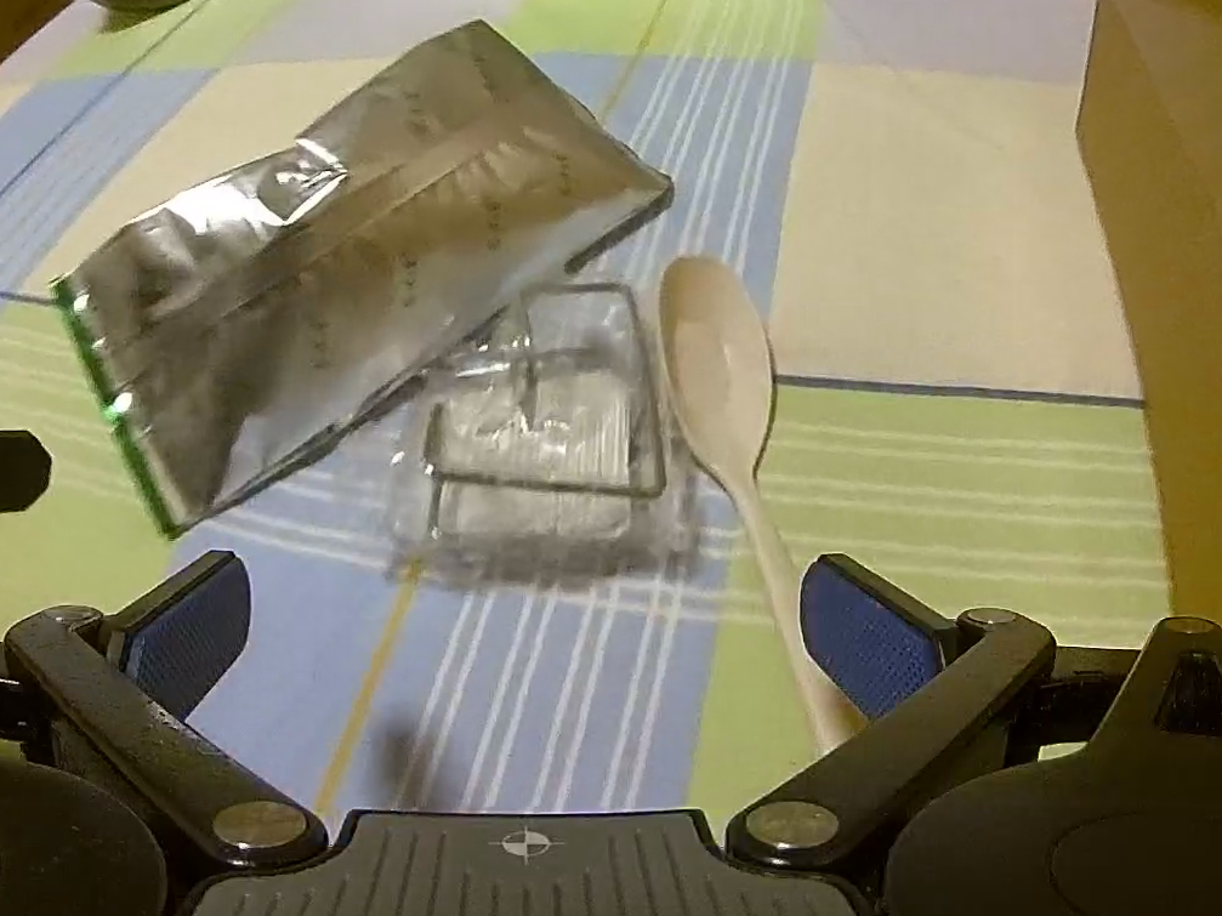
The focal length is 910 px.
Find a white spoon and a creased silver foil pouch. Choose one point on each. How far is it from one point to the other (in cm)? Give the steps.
White spoon: pixel (719, 368), depth ≈ 24.6 cm
Creased silver foil pouch: pixel (246, 319), depth ≈ 23.9 cm
Gap in the image plane ≈ 12.9 cm
Depth gap = 24.6 - 23.9 = 0.7 cm
Distance = √(gap in the image plane² + depth gap²) = √(12.9² + 0.7²) = 12.9 cm
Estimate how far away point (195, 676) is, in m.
0.102
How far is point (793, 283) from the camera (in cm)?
26.6
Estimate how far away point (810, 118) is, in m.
0.324
